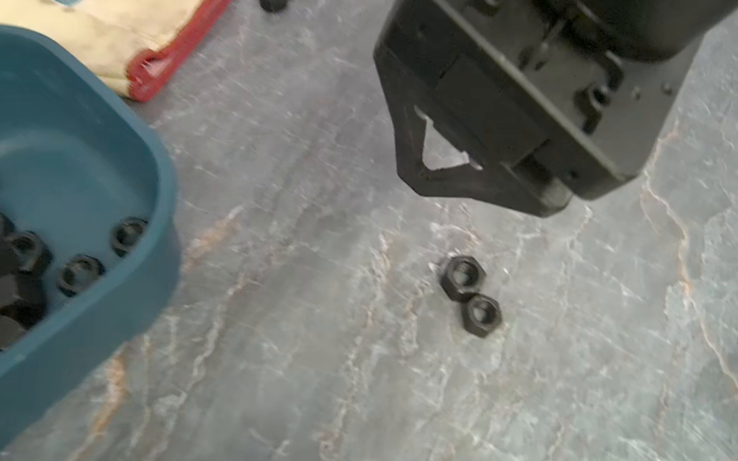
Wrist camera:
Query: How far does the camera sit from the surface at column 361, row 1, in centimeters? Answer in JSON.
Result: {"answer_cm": 37.7}
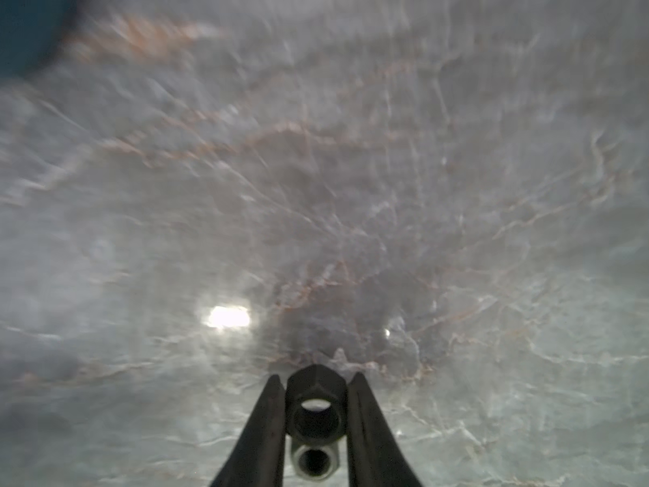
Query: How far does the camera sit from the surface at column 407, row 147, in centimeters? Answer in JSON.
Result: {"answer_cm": 9.1}
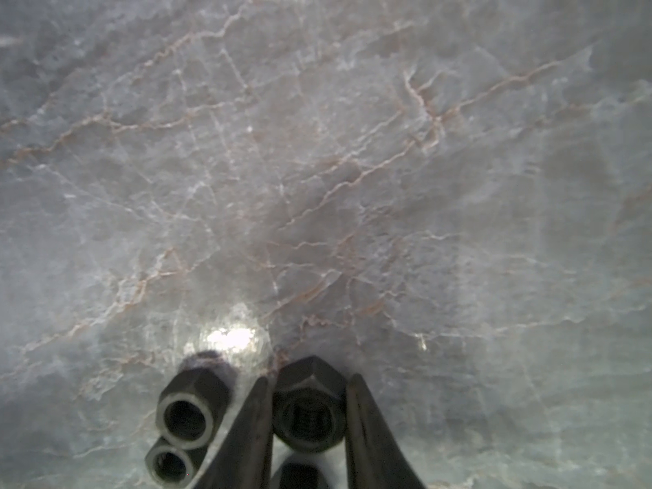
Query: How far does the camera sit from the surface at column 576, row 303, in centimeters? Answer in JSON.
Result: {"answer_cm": 9.3}
